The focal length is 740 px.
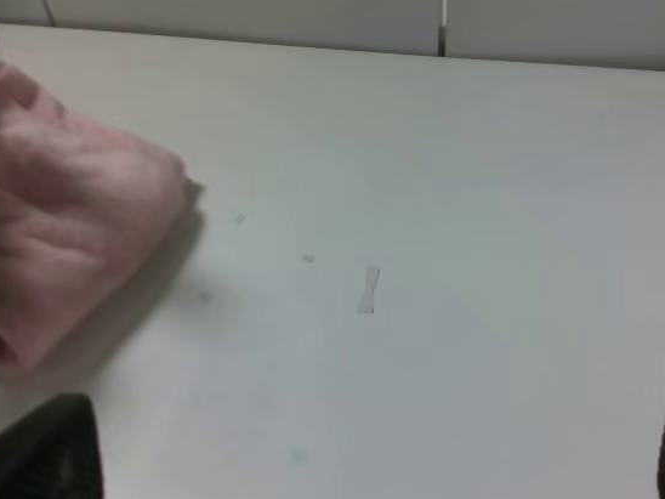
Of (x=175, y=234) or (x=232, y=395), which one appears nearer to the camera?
(x=232, y=395)

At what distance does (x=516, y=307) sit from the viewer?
0.472 metres

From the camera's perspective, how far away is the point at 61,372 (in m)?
0.464

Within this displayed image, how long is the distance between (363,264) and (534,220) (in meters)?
0.129

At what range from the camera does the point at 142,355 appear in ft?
1.539

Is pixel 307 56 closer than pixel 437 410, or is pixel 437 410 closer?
pixel 437 410

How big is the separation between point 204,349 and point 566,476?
0.741 feet

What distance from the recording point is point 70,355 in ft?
1.551

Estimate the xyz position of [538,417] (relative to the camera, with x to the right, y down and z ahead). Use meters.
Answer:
(0.116, 0.095, 0.416)

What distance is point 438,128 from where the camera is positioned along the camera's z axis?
0.613 metres

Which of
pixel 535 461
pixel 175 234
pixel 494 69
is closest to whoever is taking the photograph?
pixel 535 461

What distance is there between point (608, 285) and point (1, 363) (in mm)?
371

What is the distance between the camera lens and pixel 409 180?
56.8cm

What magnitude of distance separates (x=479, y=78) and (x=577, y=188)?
0.536ft

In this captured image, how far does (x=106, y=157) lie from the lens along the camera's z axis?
18.43 inches

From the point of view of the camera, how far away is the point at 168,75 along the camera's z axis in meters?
0.698

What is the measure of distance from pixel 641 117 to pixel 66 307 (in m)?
0.462

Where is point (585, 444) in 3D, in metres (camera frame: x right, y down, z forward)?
(0.138, 0.107, 0.402)

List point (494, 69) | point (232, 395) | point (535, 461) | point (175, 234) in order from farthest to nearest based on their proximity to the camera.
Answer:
point (494, 69)
point (175, 234)
point (232, 395)
point (535, 461)

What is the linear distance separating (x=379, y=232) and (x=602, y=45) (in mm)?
284

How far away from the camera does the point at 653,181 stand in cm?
54.7

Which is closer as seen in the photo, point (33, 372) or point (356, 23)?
point (33, 372)

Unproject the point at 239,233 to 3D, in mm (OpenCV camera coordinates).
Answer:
(-68, -11, 541)
